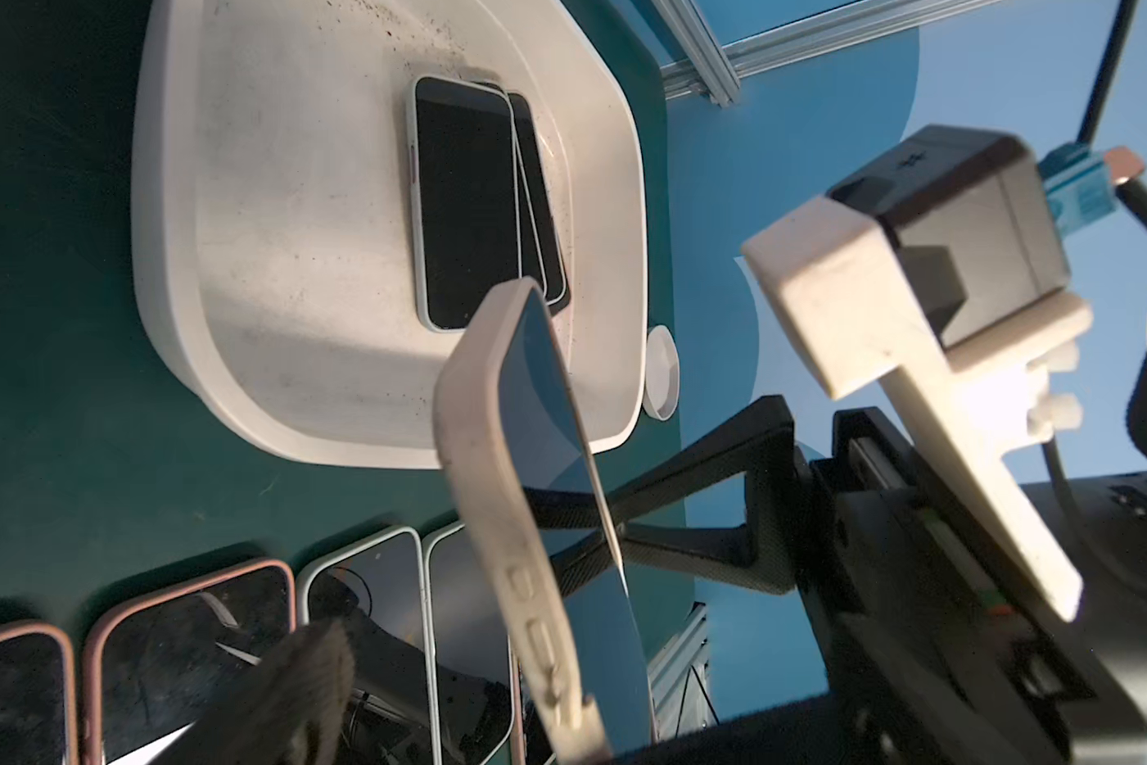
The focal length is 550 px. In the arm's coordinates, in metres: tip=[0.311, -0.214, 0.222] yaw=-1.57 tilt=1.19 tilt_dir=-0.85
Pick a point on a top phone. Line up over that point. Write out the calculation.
Top phone: pixel (457, 115)
Where the gripper would land: (72, 530)
Error right in the picture ≈ 0.157 m
Error up in the picture ≈ 0.219 m
Picture right, in the arm's axes = (cos(yaw), sin(yaw)) = (cos(-1.57), sin(-1.57)) = (0.001, -1.000)
Picture up, in the arm's axes = (-sin(yaw), cos(yaw)) = (1.000, 0.001)
Move = error right * picture right + error up * picture up = 0.157 * (0.001, -1.000) + 0.219 * (1.000, 0.001) = (0.219, -0.157) m
Goal = tip + move = (0.311, -0.214) + (0.219, -0.157) = (0.530, -0.371) m
Length of the move = sqrt(0.219^2 + (-0.157)^2) = 0.269 m
Lined up before the move (within 0.02 m)? 0.269 >= 0.02, so no
